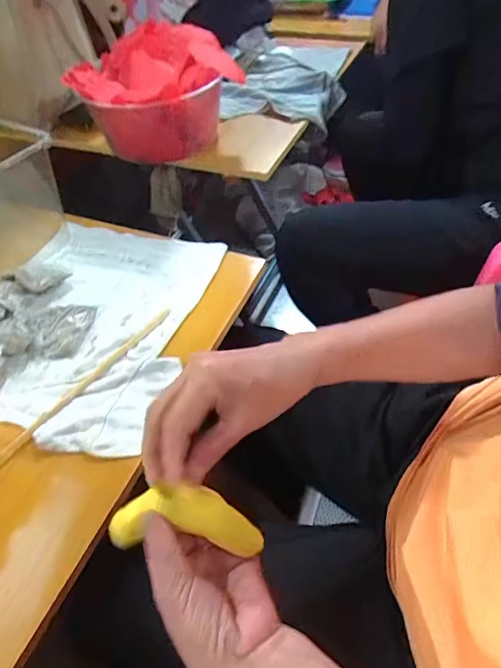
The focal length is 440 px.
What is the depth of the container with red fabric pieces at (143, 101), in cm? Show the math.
Edge pixels: (106, 139), (225, 50)
True size ≈ 23.6 cm
Size in pixels = √((225 - 106)² + (139 - 50)²) = 149 px
Distance from the camera = focal length × true size / size in pixels = 440 × 23.6 / 149 = 69.7 cm
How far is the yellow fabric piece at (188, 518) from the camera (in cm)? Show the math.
Edge pixels: (108, 526), (263, 537)
True size ≈ 11.0 cm
Size in pixels = √((263 - 108)² + (537 - 526)²) = 155 px
Distance from the camera = focal length × true size / size in pixels = 440 × 11.0 / 155 = 31.2 cm
